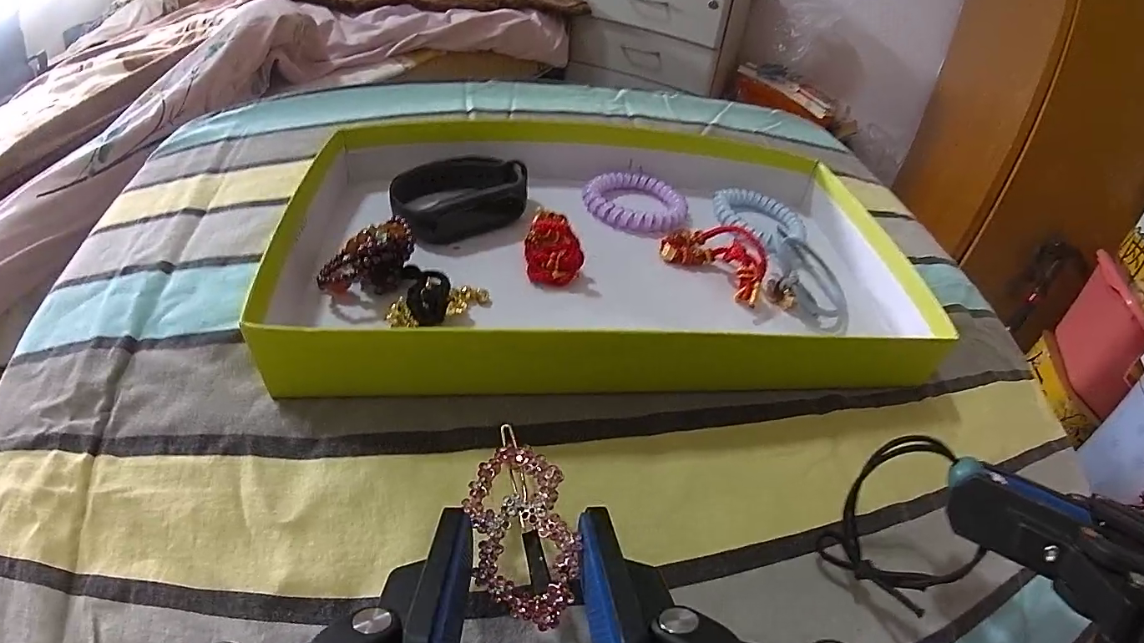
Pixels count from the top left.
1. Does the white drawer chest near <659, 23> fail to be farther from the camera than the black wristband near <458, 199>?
No
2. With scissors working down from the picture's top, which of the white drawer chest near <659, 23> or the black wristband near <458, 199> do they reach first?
The white drawer chest
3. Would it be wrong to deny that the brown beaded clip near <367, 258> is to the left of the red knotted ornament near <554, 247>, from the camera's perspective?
Yes
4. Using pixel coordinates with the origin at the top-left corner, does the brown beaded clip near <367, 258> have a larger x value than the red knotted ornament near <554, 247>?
No
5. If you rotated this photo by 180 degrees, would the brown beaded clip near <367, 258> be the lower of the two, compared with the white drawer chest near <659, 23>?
No
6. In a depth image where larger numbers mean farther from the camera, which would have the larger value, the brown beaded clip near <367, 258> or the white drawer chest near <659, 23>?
The white drawer chest
